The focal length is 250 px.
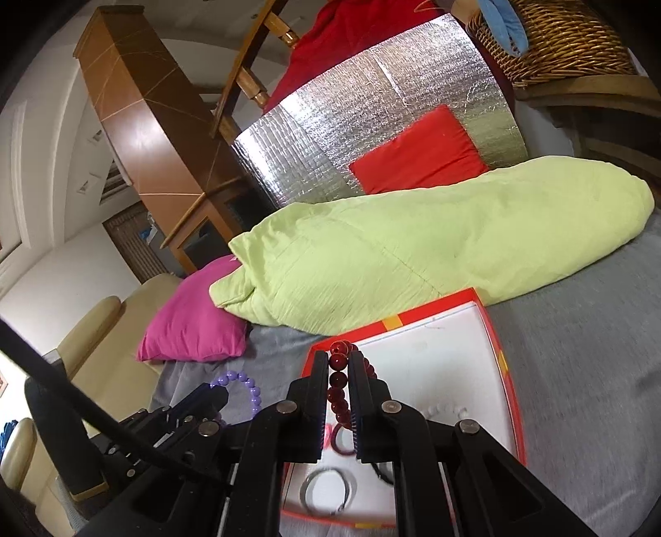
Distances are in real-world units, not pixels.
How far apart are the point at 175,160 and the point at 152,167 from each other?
0.171m

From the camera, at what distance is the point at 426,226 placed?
1.057ft

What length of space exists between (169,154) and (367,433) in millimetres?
1106

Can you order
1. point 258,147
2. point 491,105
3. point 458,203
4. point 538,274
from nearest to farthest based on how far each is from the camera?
point 538,274 → point 458,203 → point 491,105 → point 258,147

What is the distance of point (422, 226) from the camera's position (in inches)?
12.81

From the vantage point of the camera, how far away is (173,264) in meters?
3.727

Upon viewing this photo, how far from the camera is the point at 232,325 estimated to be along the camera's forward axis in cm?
55.1

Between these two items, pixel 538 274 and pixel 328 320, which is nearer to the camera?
pixel 538 274

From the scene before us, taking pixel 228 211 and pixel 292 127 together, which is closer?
pixel 292 127

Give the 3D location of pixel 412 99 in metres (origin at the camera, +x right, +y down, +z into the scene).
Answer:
(0.252, -0.625, 0.624)

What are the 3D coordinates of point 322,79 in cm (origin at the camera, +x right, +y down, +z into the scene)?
(-4.2, -72.2, 63.9)

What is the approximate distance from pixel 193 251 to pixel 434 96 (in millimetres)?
1135

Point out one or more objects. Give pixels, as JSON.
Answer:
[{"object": "dark red bead bracelet", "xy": [337, 381]}, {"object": "silver ring", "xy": [326, 491]}]

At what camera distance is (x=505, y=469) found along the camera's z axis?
0.044 metres

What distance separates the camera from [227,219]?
86.7 centimetres

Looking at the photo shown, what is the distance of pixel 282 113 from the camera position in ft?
2.450

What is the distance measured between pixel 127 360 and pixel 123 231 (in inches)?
169.63

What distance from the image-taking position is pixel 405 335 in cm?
34.1
